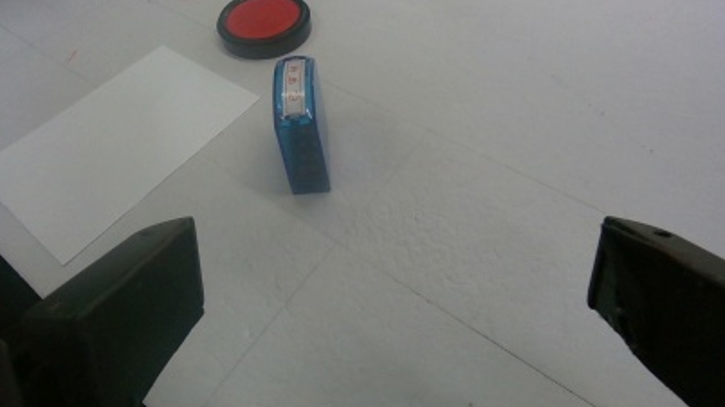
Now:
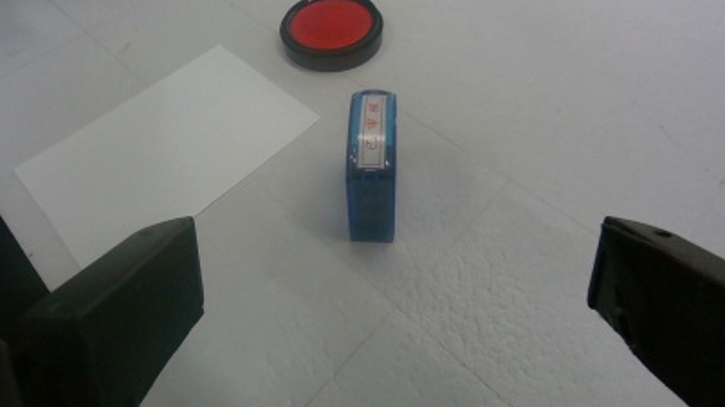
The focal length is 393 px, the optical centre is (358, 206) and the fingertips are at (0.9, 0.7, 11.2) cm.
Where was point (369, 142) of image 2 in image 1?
[291, 95]
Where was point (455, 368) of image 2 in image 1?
[390, 284]
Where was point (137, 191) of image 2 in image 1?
[95, 178]
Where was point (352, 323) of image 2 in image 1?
[299, 260]
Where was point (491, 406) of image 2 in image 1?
[422, 309]
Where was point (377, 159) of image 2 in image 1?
[299, 108]
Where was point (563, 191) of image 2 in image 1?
[475, 135]
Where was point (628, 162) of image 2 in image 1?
[529, 107]
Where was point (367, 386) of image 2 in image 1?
[315, 309]
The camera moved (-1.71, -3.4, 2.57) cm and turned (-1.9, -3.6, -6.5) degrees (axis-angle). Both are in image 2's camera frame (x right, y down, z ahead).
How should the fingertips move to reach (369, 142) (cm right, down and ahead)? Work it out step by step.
In image 1: (291, 95)
Lens distortion: small
Without the rotation = (291, 95) rotated by (1.9, 3.6, 6.5) degrees = (329, 76)
Disparity in y = 76 - 142 = -66 px
Pixels from centre = 76 - 206 = -130 px
Depth = (focal length * move down - pixels from centre * move ahead) / disparity = (393 * (-3.4) - (-130) * 2.57) / (-66) = (-1336.2 - (-334.1)) / (-66) = -1002.1 / (-66) = 15.2 cm
Right of the camera = (x - centre x) * depth / focal length = (369 - 358) * 15.2 / 393 = 0.4 cm
Down from the camera = (y - centre y) * depth / focal length = (142 - 206) * 15.2 / 393 = -2.5 cm
From the fingertips = (right, down, depth) - fingertips = (0.4, -2.5, 15.2) - (0.9, 0.7, 11.2) = (-0.5, -3.2, 4.0) cm
If I closed now, would that point be between the fingertips? no
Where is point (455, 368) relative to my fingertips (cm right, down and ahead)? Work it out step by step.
In image 1: (390, 284)
Lens distortion: small
Without the rotation = (390, 284) rotated by (1.9, 3.6, 6.5) degrees = (406, 276)
Disparity in y = 276 - 368 = -92 px
Pixels from centre = 276 - 206 = 70 px
Depth = (focal length * move down - pixels from centre * move ahead) / disparity = (393 * (-3.4) - 70 * 2.57) / (-92) = (-1336.2 - 179.9) / (-92) = -1516.1 / (-92) = 16.5 cm
Right of the camera = (x - centre x) * depth / focal length = (455 - 358) * 16.5 / 393 = 4.1 cm
Down from the camera = (y - centre y) * depth / focal length = (368 - 206) * 16.5 / 393 = 6.8 cm
From the fingertips = (right, down, depth) - fingertips = (4.1, 6.8, 16.5) - (0.9, 0.7, 11.2) = (3.2, 6.1, 5.3) cm
If I closed now, would that point be between the fingertips? no
